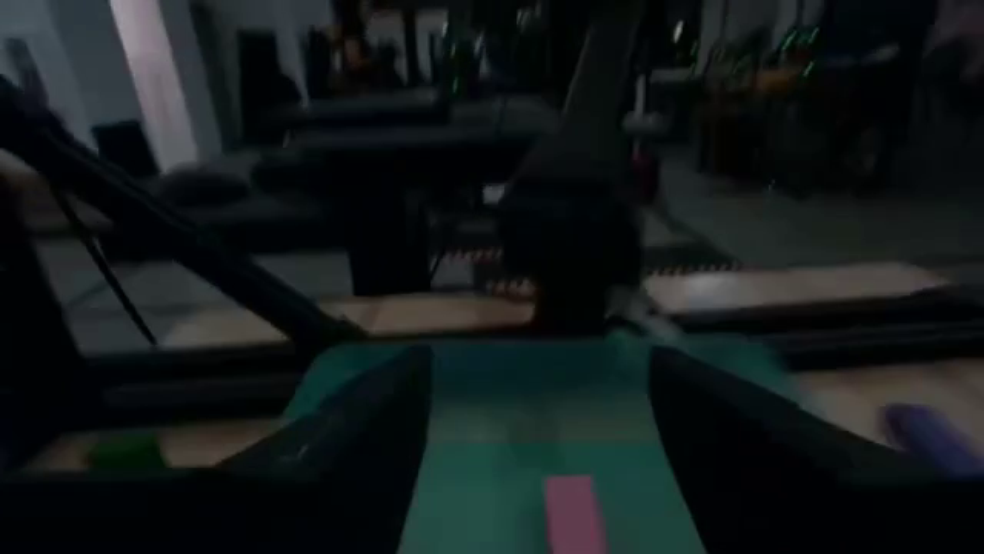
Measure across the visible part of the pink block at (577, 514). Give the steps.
True size ~ 2.6 cm
Edges: (548, 517), (600, 513)
Apparent size = sqrt((600 - 548)**2 + (517 - 513)**2) = 52 px
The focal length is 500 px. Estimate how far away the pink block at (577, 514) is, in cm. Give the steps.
Depth = focal length * true size / apparent size = 500 * 2.6 / 52 = 25.0 cm
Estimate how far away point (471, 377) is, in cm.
31.8
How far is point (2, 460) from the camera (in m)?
0.301
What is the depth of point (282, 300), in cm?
32.3
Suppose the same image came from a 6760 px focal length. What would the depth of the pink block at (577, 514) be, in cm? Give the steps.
Depth = focal length * true size / apparent size = 6760 * 2.6 / 52 = 338.0 cm
